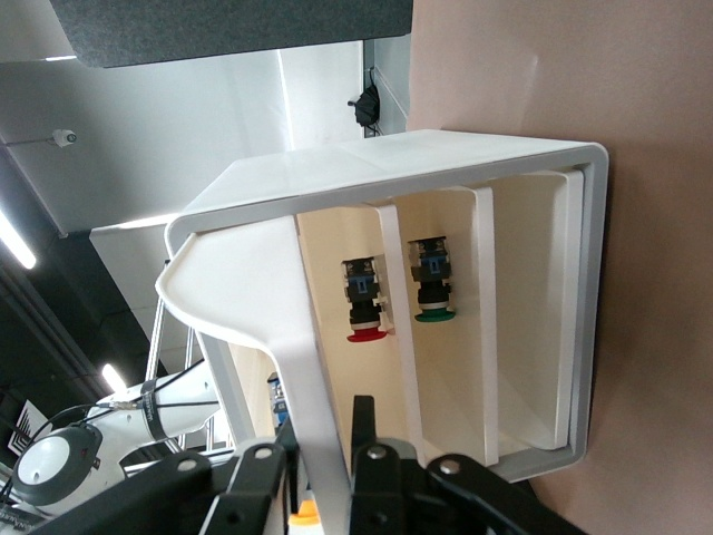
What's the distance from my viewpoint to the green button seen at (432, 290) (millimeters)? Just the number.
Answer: 402
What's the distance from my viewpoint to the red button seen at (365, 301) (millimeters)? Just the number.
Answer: 408
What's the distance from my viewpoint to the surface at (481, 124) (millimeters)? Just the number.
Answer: 477
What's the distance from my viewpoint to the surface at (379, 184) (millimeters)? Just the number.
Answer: 266
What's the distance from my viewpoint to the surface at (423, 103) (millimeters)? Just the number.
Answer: 650
